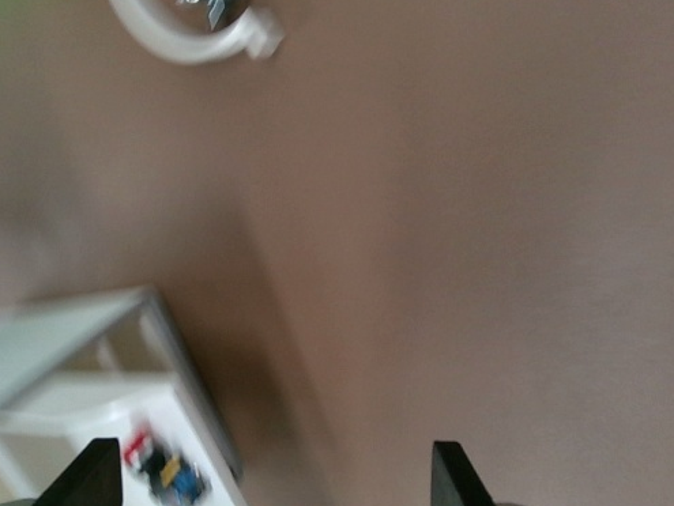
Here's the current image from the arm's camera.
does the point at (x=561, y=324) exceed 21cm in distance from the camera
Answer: yep
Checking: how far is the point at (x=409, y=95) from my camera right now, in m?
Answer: approx. 0.376m
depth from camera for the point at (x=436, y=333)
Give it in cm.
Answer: approx. 45.2cm
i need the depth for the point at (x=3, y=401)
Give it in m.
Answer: approx. 0.435m
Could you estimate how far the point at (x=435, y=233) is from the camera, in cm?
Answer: approx. 41.3cm
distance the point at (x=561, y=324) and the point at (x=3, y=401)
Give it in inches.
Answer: approx. 18.2in
